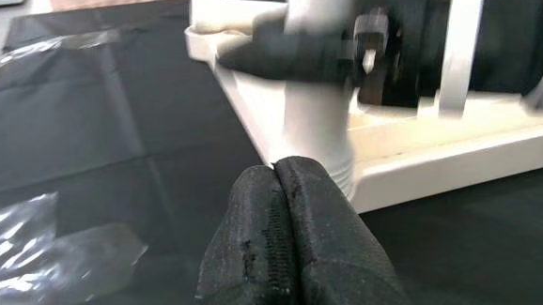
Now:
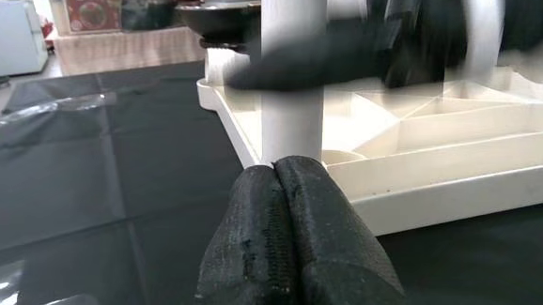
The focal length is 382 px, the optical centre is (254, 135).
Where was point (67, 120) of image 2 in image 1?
[71, 59]
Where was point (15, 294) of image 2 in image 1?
[53, 222]
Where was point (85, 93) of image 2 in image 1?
[85, 30]
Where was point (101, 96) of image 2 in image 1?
[103, 33]
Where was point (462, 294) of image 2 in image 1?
[456, 222]
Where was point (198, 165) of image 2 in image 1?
[209, 105]
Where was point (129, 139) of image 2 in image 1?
[137, 78]
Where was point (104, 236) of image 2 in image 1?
[127, 171]
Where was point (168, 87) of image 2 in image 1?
[169, 24]
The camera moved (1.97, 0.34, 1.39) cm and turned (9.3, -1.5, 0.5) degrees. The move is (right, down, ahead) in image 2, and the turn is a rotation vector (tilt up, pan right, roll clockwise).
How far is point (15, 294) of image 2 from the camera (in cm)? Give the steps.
Same point in image 1: (53, 222)
Lens distortion: small
With the camera's turn undone = (53, 222) rotated by (-9.3, 1.5, -0.5) degrees = (57, 290)
Disparity in x = 57 - 15 = 42 px
Pixels from centre = 57 - 254 = -197 px
Depth = (focal length * move right - pixels from centre * move ahead) / disparity = (382 * 1.97 - (-197) * 1.39) / 42 = (752.54 - (-273.83)) / 42 = 1026.37 / 42 = 24.4 cm
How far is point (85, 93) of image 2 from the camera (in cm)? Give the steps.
Same point in image 1: (85, 30)
Lens distortion: small
With the camera's turn undone = (85, 30) rotated by (-9.3, 1.5, -0.5) degrees = (101, 97)
Disparity in x = 101 - 85 = 16 px
Pixels from centre = 101 - 254 = -153 px
Depth = (focal length * move right - pixels from centre * move ahead) / disparity = (382 * 1.97 - (-153) * 1.39) / 16 = (752.54 - (-212.67)) / 16 = 965.21 / 16 = 60.3 cm
